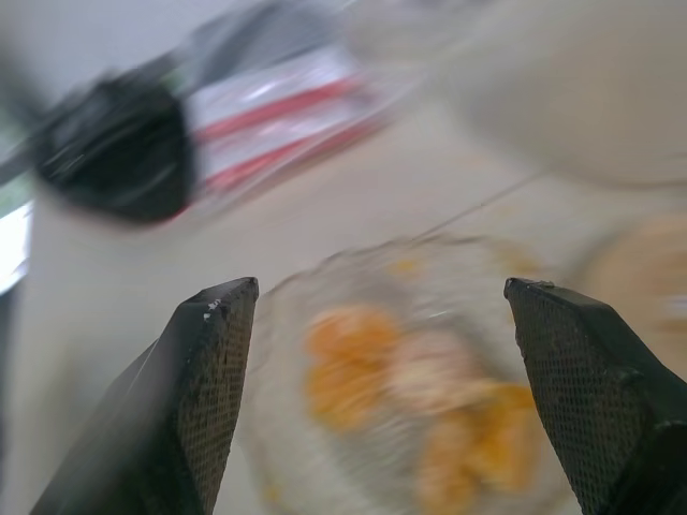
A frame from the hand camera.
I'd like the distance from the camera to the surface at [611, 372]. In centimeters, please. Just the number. 6.2
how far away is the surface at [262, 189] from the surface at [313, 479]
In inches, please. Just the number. 10.8
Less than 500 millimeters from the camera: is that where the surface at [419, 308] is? yes
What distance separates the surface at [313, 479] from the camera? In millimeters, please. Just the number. 251
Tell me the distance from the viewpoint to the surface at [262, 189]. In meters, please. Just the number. 0.424
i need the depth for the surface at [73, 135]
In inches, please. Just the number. 17.5
